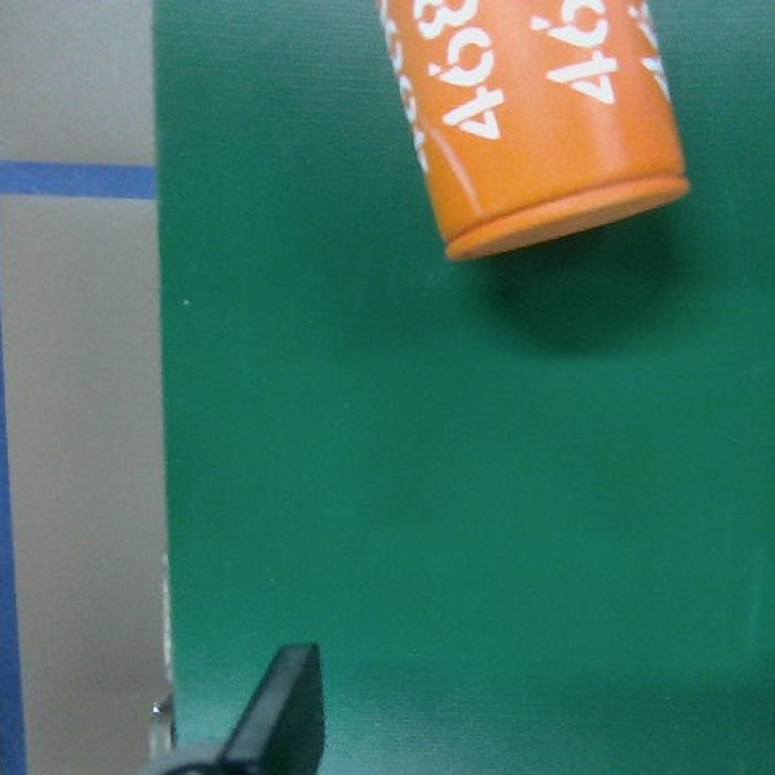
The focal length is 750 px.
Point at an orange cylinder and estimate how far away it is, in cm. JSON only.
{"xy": [538, 108], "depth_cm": 12.5}
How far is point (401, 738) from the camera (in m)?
0.175
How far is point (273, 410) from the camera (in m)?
0.165
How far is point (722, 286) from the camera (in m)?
0.158
